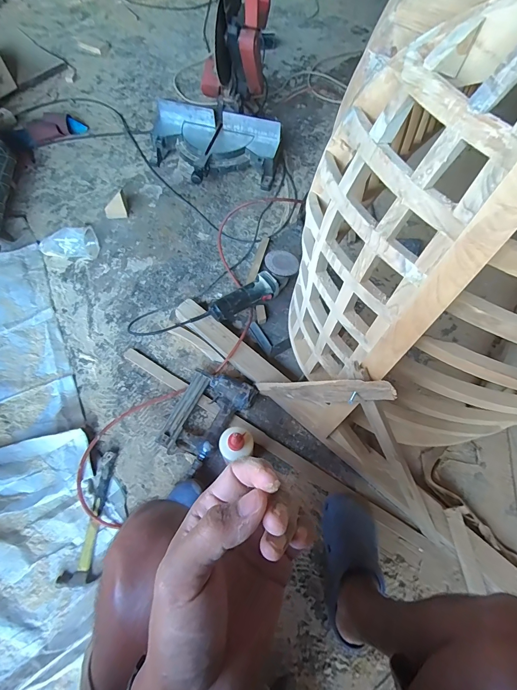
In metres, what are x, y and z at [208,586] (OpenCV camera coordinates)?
(-0.026, 0.125, 0.173)

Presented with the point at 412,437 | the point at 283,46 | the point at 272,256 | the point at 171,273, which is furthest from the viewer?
the point at 283,46

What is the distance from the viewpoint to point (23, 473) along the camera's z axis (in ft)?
2.429

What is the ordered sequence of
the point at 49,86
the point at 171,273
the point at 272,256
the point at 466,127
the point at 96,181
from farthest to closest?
1. the point at 49,86
2. the point at 96,181
3. the point at 171,273
4. the point at 272,256
5. the point at 466,127

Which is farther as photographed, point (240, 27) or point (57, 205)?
point (57, 205)

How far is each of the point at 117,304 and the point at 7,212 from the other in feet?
1.618

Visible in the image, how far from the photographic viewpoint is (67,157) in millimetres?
1179

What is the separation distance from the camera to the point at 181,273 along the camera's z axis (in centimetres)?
101.3

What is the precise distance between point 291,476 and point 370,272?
51.3cm

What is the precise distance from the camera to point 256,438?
79.4 centimetres

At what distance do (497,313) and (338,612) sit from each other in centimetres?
59.1

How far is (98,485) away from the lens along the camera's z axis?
2.416 ft

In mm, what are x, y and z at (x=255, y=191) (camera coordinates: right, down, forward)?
(-11, -535, 1165)

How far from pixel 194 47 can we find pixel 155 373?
153.7 centimetres

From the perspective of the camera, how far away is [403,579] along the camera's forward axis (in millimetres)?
684

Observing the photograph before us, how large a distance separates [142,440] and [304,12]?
210.4 centimetres

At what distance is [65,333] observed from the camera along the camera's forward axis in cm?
89.5

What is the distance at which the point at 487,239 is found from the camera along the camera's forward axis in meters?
0.297

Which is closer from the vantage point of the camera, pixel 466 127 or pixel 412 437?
pixel 466 127

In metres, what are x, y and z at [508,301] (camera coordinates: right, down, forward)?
(0.750, -0.130, 1.004)

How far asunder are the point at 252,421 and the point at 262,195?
786mm

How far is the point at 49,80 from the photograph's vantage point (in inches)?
51.58

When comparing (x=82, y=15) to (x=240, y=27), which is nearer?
(x=240, y=27)
